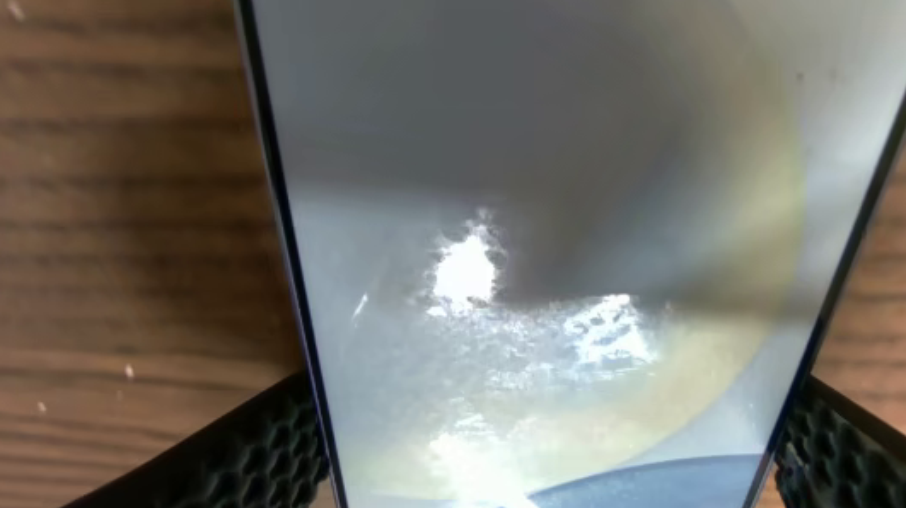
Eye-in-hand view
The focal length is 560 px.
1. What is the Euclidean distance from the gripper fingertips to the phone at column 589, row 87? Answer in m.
Around 0.057 m
